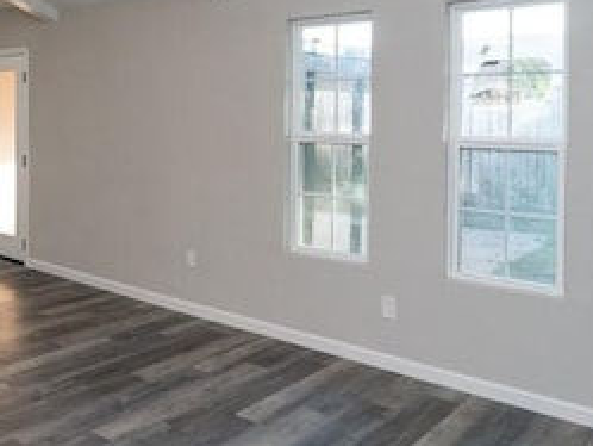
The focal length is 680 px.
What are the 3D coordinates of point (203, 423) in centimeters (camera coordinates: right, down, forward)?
(-49, 97, 356)

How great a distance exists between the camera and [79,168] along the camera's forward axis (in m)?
5.94

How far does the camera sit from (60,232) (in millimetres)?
6169

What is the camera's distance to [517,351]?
13.7 feet

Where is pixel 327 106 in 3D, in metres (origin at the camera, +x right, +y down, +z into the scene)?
(0.18, -0.80, 4.69)

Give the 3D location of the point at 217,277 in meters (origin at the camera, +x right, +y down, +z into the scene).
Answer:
(-0.62, 0.39, 5.22)

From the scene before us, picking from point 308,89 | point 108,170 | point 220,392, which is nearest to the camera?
point 220,392

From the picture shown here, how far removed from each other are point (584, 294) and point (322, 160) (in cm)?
164

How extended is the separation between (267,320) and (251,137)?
129 cm

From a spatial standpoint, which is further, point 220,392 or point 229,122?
point 229,122

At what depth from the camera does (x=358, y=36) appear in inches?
178

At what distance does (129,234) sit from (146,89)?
1.24 meters

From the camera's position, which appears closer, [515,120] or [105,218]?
[515,120]

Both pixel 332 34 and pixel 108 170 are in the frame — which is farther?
pixel 108 170

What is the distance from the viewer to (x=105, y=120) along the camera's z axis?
570 cm

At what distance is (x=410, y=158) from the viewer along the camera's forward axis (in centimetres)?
432

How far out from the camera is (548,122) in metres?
4.01

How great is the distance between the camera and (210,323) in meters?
5.20

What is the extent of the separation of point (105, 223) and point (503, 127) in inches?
130

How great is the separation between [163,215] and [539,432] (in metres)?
2.88

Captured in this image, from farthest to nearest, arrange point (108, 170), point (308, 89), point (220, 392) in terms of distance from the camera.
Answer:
1. point (108, 170)
2. point (308, 89)
3. point (220, 392)

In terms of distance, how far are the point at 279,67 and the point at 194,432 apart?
2.45m

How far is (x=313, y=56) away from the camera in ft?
15.4
